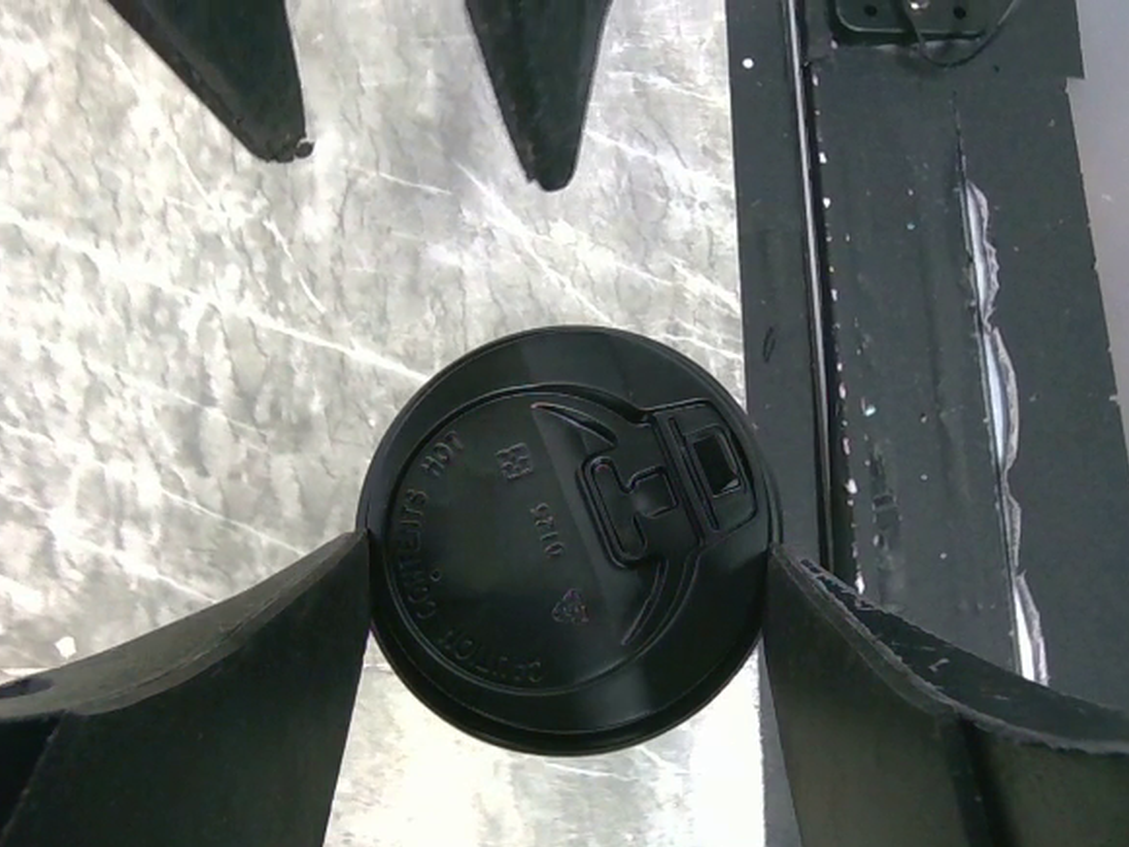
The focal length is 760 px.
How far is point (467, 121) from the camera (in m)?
0.320
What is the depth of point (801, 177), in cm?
32.8
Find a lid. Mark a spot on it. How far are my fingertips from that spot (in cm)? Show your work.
Where the fingertips would meet: at (571, 561), depth ~ 14.9 cm
Lid: at (568, 513), depth ~ 14.8 cm
Ahead = object depth - fingertip depth = 14.8 - 14.9 = -0.1 cm
Right of the fingertips ~ -0.1 cm
Down from the fingertips ~ -0.9 cm
Straight-line distance = sqrt(ahead**2 + right**2 + down**2) = sqrt((-0.1)**2 + (-0.1)**2 + (-0.9)**2) = 0.9 cm
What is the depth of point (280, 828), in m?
0.102
